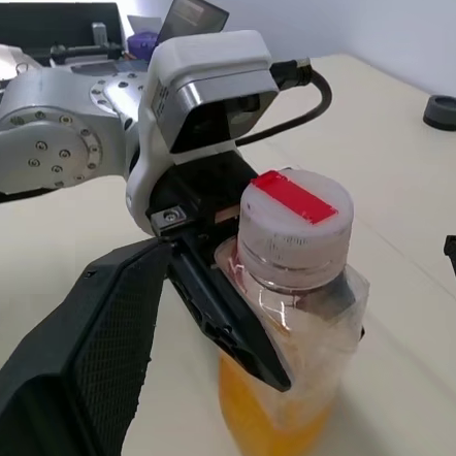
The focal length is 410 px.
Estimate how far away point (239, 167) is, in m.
0.203
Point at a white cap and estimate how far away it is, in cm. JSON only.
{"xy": [288, 252], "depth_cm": 13.6}
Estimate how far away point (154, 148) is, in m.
0.184
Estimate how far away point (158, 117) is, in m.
0.166
